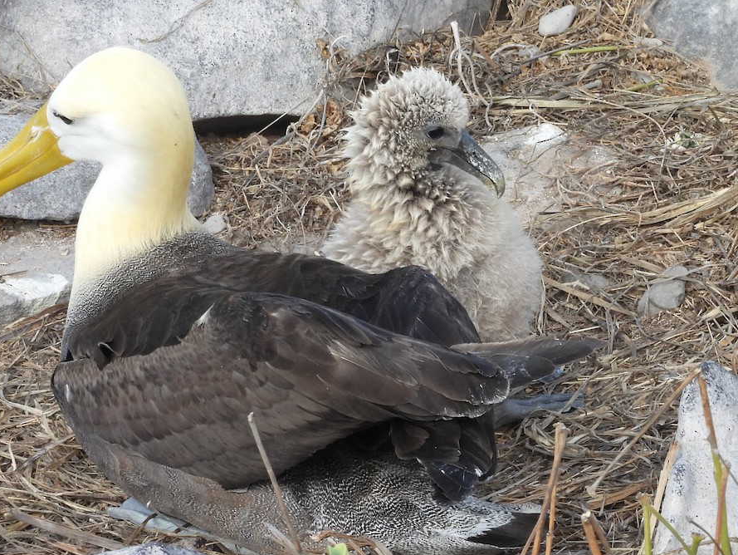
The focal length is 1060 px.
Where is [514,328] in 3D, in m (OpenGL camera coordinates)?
(0.55, -0.19, -4.02)

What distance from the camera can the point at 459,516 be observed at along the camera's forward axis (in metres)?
2.93

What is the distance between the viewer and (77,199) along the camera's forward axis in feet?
16.4

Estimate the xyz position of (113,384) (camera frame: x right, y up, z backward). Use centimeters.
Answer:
(-78, -33, -323)

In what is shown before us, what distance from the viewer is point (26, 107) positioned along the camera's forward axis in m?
5.23

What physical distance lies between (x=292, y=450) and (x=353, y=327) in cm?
39

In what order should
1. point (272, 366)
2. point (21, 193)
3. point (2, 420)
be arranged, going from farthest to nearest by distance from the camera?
point (21, 193), point (2, 420), point (272, 366)

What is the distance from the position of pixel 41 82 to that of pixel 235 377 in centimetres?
311

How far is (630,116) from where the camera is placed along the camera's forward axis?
524 centimetres

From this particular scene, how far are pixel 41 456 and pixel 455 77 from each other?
9.68 ft

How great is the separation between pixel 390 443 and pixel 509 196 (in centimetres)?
222

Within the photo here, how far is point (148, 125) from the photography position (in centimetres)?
354

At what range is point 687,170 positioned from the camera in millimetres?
4783

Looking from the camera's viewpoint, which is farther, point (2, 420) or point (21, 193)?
point (21, 193)

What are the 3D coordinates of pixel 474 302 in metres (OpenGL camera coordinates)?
(0.40, -0.10, -3.99)

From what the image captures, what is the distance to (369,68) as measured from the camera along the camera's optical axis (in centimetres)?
554

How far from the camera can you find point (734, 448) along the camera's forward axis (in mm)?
2998

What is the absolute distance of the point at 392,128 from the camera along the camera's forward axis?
3.98 metres

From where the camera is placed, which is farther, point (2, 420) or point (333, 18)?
point (333, 18)

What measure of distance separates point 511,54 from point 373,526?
3461 mm

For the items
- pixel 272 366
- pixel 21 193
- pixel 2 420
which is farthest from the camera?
pixel 21 193

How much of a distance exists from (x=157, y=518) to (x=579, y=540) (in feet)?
4.42

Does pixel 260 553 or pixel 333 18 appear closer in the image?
pixel 260 553
